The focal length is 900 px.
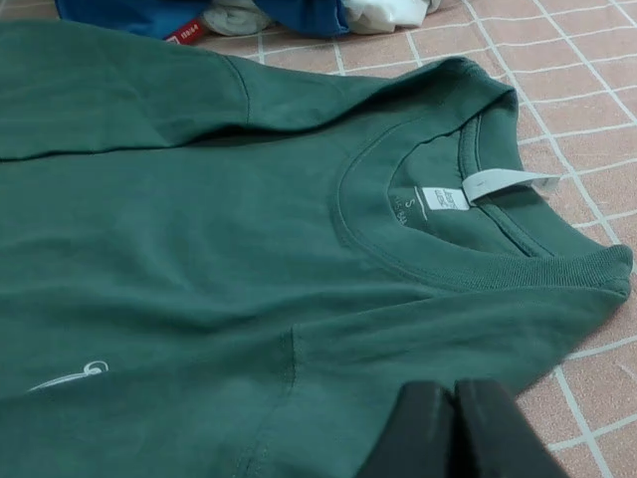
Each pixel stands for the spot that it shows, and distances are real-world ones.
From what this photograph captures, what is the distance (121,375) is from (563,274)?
185mm

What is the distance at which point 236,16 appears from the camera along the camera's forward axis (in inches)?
24.04

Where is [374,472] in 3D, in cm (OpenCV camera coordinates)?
(0.6, 2.3, 9.2)

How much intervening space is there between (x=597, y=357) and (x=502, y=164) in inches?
5.63

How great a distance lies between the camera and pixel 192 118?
522 mm

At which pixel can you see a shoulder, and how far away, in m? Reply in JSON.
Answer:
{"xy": [465, 331], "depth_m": 0.360}

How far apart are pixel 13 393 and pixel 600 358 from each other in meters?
0.228

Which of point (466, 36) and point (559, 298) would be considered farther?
point (466, 36)

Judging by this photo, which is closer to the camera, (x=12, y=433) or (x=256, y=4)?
(x=12, y=433)

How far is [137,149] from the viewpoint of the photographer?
515 mm

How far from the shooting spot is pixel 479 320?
1.193 ft

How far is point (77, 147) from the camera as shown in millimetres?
517

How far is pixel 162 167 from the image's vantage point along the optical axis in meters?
0.495

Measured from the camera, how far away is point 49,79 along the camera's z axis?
57.8cm

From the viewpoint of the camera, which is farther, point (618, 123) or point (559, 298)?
point (618, 123)

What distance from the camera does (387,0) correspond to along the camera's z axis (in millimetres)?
581

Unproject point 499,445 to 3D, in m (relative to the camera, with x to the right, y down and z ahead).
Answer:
(0.019, 0.022, 0.094)

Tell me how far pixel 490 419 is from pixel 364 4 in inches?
19.73
